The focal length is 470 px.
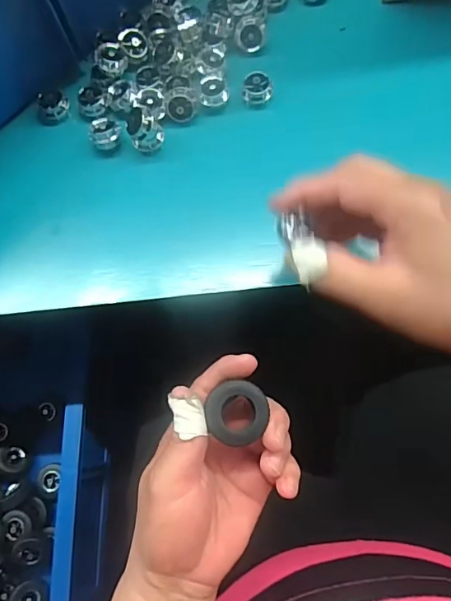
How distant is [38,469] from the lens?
1.714 feet

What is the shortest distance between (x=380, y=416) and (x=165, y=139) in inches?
14.29

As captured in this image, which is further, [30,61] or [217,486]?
[30,61]

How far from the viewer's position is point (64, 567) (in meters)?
0.409

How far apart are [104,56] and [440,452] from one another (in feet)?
1.543

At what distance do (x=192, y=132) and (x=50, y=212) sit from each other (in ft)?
0.418

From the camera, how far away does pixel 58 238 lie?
1.146 ft

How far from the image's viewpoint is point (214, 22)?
14.86 inches

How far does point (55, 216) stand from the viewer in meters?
0.358

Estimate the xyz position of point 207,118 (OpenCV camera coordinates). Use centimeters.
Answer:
(-1.4, -14.4, 37.0)

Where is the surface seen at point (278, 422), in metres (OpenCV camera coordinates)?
(0.031, 0.071, 0.272)

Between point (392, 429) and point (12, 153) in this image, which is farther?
point (392, 429)

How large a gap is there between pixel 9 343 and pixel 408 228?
19.59 inches

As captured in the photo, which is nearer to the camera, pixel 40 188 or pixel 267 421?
pixel 267 421

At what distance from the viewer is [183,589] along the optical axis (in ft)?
0.883

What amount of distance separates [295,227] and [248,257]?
84 mm

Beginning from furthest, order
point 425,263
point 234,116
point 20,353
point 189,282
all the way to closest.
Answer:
point 20,353, point 234,116, point 189,282, point 425,263

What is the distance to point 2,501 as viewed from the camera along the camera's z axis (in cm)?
50.9

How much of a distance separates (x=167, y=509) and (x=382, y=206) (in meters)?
0.197

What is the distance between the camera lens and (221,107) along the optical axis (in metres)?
0.370

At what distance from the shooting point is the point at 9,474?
517 mm

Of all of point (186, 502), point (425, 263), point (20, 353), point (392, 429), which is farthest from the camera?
point (20, 353)

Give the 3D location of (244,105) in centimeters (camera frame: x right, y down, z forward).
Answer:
(1.5, -15.5, 37.1)
